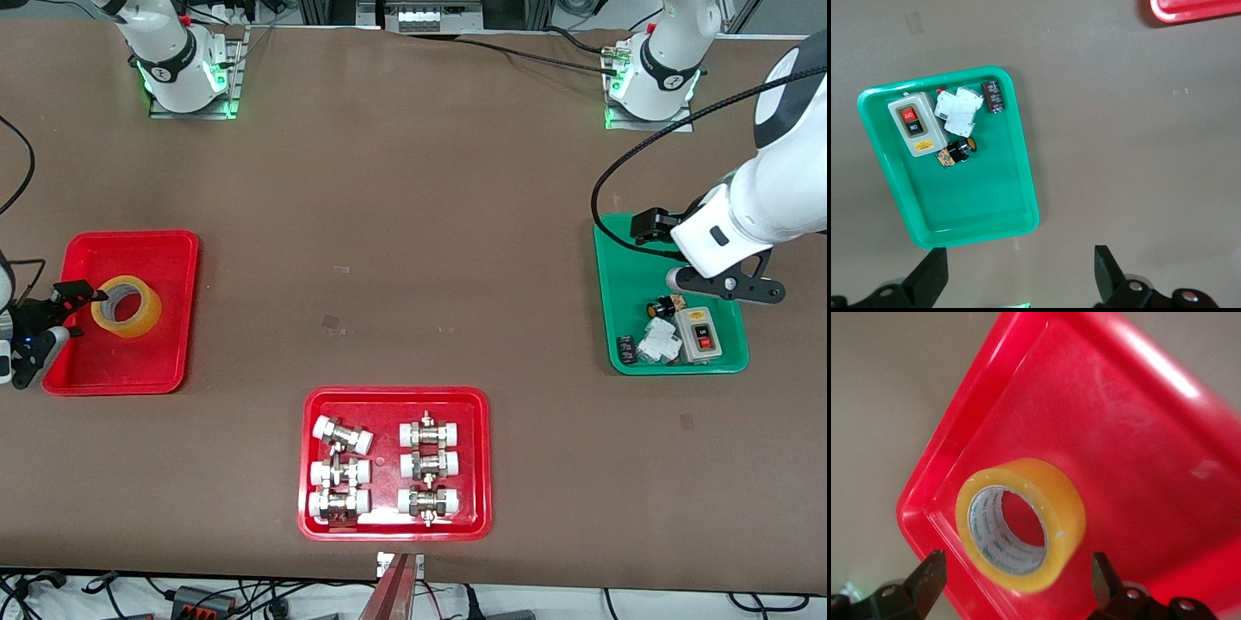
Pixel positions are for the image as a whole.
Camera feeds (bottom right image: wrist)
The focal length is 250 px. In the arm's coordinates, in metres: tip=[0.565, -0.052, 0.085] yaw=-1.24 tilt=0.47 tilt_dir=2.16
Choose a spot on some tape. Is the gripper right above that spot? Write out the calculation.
Tape: pixel (1022, 525)
Spot straight below the gripper: (1043, 533)
Error right in the picture ≈ -0.051 m
Error up in the picture ≈ -0.028 m, after correcting for the viewing angle (in raw pixels, the point is above the landing spot)
Picture right, in the arm's axes = (cos(yaw), sin(yaw)) = (cos(-1.24), sin(-1.24)) = (0.325, -0.946)
Picture up, in the arm's axes = (-sin(yaw), cos(yaw)) = (0.946, 0.325)
Move = error right × picture right + error up × picture up = -0.051 × (0.325, -0.946) + (-0.028) × (0.946, 0.325) = (-0.043, 0.039) m
New position = tip + move = (0.565, -0.052) + (-0.043, 0.039) = (0.522, -0.013) m
Length of the move = √((-0.043)² + 0.039²) = 0.058 m
Lined up (within 0.02 m)? 0.058 ≥ 0.02, so no
